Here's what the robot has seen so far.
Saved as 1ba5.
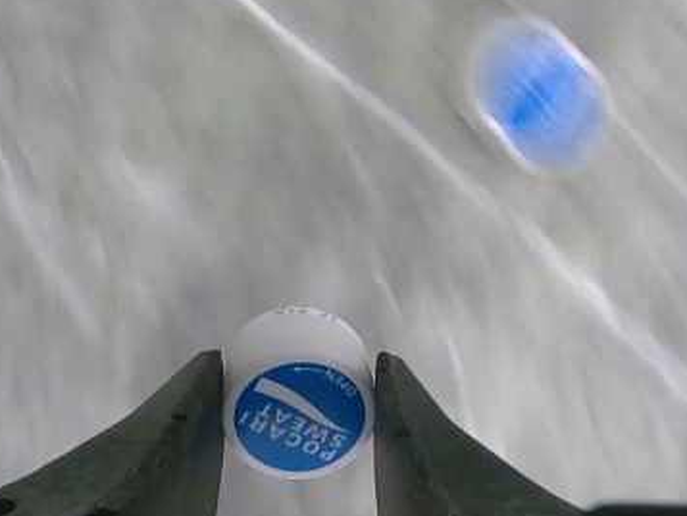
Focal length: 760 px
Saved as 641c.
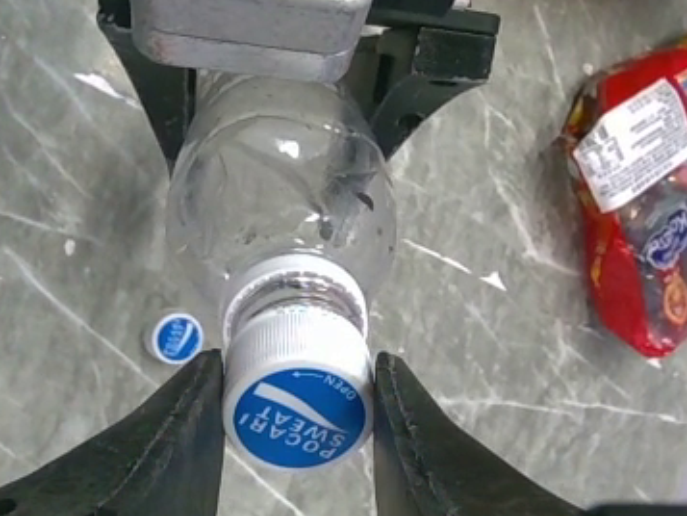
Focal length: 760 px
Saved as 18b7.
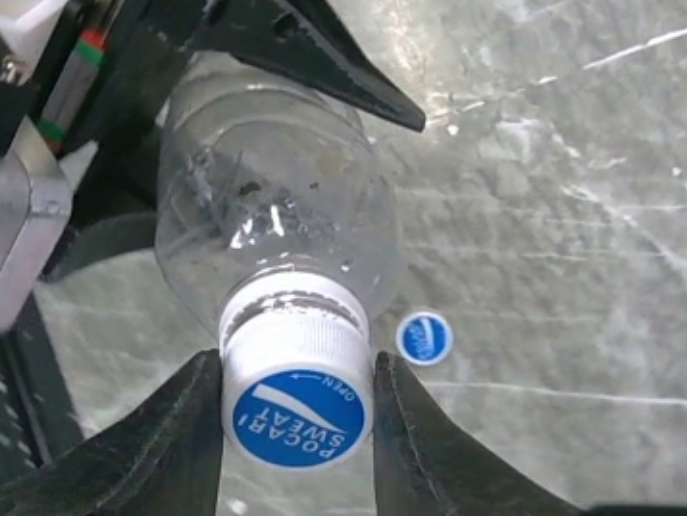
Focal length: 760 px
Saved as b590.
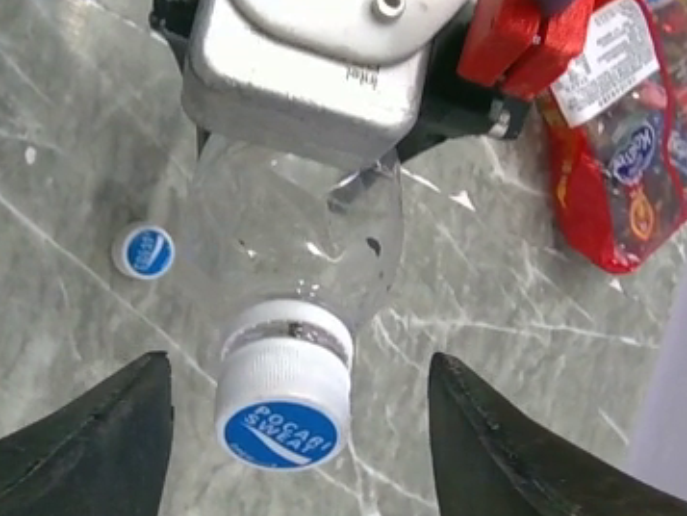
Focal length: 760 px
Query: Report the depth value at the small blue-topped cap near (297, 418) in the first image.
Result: 13.3 cm
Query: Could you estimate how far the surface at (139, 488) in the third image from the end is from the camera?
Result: 8.1 cm
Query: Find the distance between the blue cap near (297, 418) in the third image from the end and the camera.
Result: 13.3 cm
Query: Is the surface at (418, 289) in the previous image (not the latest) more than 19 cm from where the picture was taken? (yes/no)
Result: yes
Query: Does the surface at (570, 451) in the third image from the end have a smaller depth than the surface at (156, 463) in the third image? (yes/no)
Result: no
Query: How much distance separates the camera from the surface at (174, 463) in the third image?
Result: 10.0 cm
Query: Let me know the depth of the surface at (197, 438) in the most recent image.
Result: 44.3 cm
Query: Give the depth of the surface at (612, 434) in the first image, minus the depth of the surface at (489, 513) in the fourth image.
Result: 16.0 cm
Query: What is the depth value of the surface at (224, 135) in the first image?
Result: 18.9 cm
